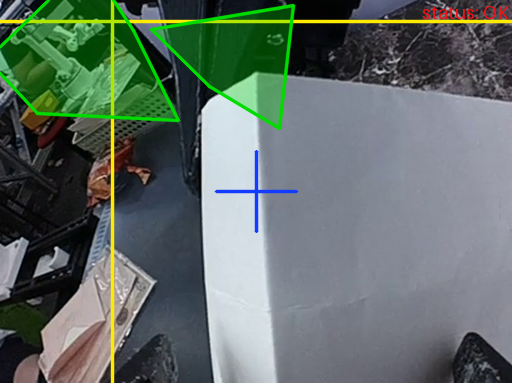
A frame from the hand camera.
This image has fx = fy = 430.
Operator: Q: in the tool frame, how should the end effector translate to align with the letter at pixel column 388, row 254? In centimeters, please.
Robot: 1.6 right, then 2.6 up
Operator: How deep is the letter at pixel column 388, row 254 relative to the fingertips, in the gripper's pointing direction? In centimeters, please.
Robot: 0.9
